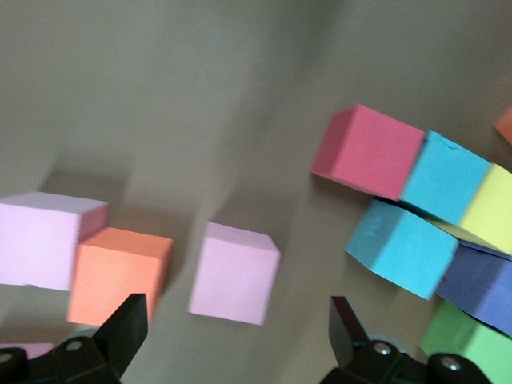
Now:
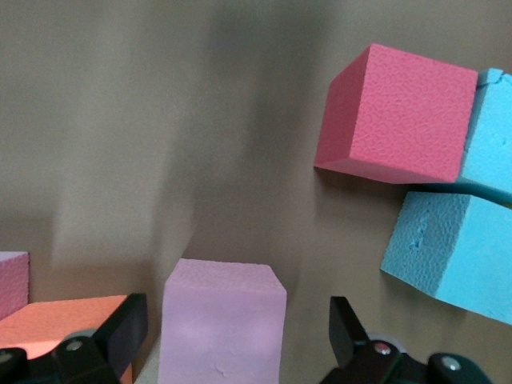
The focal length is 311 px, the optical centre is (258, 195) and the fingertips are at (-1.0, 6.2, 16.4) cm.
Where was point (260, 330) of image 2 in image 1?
[259, 272]
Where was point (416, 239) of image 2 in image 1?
[370, 232]
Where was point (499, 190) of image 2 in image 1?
[423, 209]
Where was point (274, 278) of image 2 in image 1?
[271, 243]
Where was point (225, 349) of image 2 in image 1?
[235, 280]
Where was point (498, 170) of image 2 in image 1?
[425, 197]
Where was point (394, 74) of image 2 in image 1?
[369, 125]
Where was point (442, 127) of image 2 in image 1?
[394, 164]
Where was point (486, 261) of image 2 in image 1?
[407, 252]
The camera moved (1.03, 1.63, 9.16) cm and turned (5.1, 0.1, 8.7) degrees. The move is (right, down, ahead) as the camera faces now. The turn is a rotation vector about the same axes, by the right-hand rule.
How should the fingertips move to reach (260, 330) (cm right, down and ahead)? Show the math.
In image 1: (259, 272)
Lens distortion: small
With the camera's turn undone = (259, 272) rotated by (-5.1, -0.1, -8.7) degrees = (273, 301)
Shift in y = 301 − 330 = -29 px
Pixels from centre = 301 − 195 = 106 px
Depth = (focal length × move down − pixels from centre × move ahead) ÷ shift = (311 × 1.63 − 106 × 9.16) ÷ (-29) = (506.93 − 970.96) ÷ (-29) = -464.03 ÷ (-29) = 16.0 cm
Right of the camera = (x − centre x) × depth ÷ focal length = (260 − 258) × 16.0 ÷ 311 = 0.1 cm
Down from the camera = (y − centre y) × depth ÷ focal length = (330 − 195) × 16.0 ÷ 311 = 6.9 cm
From the fingertips = (right, down, depth) − fingertips = (0.1, 6.9, 16.0) − (-1.0, 6.2, 16.4) = (1.1, 0.7, -0.4) cm
Between the fingers? yes
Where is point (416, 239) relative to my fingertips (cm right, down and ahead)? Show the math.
In image 1: (370, 232)
Lens distortion: small
With the camera's turn undone = (370, 232) rotated by (-5.1, -0.1, -8.7) degrees = (377, 243)
Shift in x = 377 − 416 = -39 px
Pixels from centre = 377 − 258 = 119 px
Depth = (focal length × move right − pixels from centre × move ahead) ÷ shift = (311 × 1.03 − 119 × 9.16) ÷ (-39) = (320.33 − 1090.04) ÷ (-39) = -769.71 ÷ (-39) = 19.7 cm
Right of the camera = (x − centre x) × depth ÷ focal length = (416 − 258) × 19.7 ÷ 311 = 10.0 cm
Down from the camera = (y − centre y) × depth ÷ focal length = (239 − 195) × 19.7 ÷ 311 = 2.8 cm
From the fingertips = (right, down, depth) − fingertips = (10.0, 2.8, 19.7) − (-1.0, 6.2, 16.4) = (11.0, -3.4, 3.3) cm
Between the fingers? no
